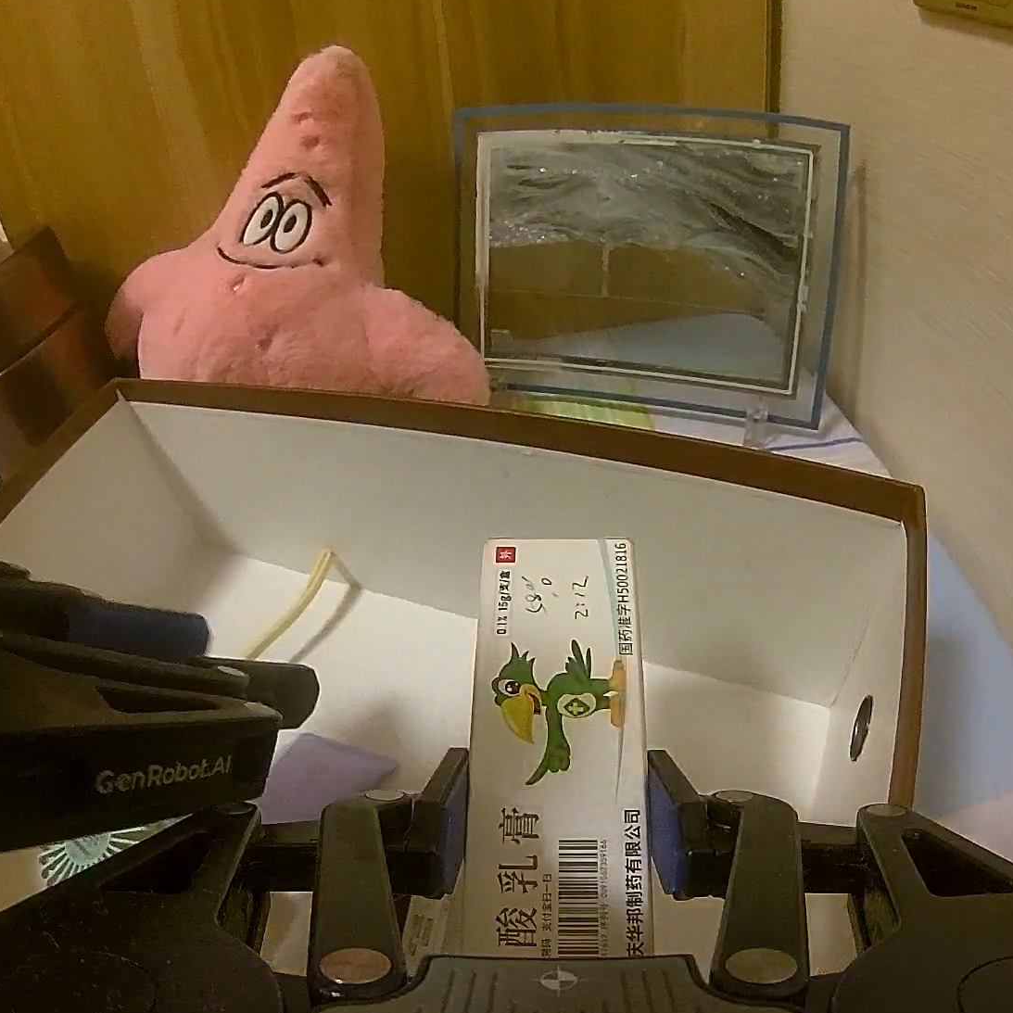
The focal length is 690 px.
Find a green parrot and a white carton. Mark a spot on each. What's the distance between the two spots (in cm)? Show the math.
Green parrot: at (571, 693), depth ≈ 13.9 cm
White carton: at (556, 881), depth ≈ 12.0 cm
Difference in the image plane ≈ 3.3 cm
Depth difference = 13.9 − 12.0 = 1.9 cm
Distance = √(difference in the image plane² + depth difference²) = √(3.3² + 1.9²) = 3.8 cm
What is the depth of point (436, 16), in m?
0.278
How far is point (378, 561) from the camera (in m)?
0.300
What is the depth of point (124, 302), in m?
0.325
